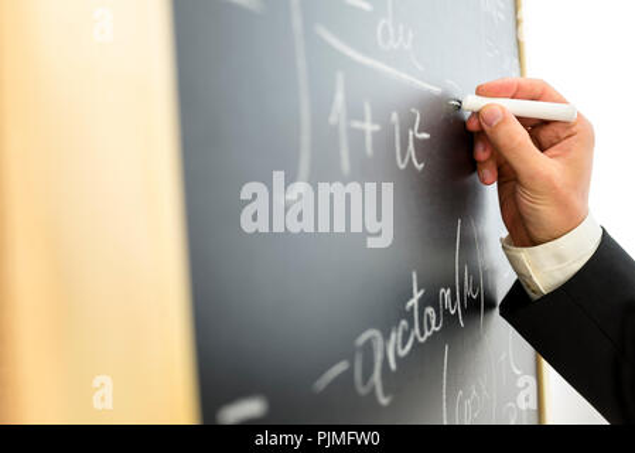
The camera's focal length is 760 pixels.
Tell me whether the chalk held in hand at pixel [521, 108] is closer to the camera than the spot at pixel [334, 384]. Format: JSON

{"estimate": false}

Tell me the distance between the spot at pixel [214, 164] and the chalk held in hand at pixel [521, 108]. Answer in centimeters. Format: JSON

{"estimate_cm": 31.1}

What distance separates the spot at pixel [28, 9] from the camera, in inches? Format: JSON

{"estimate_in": 14.1}

